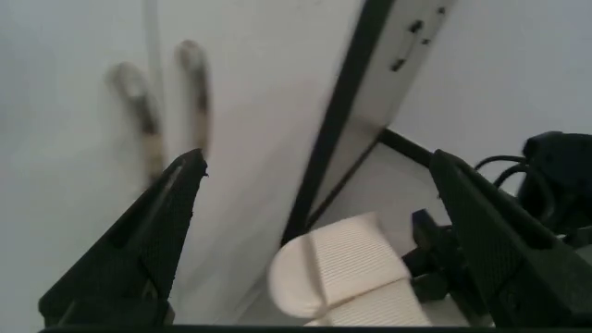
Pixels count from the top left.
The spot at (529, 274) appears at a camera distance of 7.1 centimeters.
